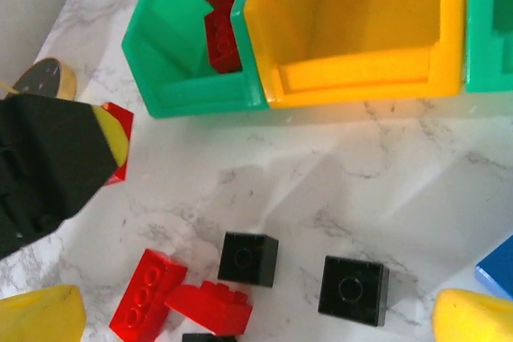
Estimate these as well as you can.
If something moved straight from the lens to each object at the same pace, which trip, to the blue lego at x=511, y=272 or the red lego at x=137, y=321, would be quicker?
The blue lego.

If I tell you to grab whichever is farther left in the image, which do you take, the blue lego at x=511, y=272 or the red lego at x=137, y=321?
The red lego.

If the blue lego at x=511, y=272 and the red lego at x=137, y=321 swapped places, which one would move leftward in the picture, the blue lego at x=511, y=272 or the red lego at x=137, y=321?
The blue lego.

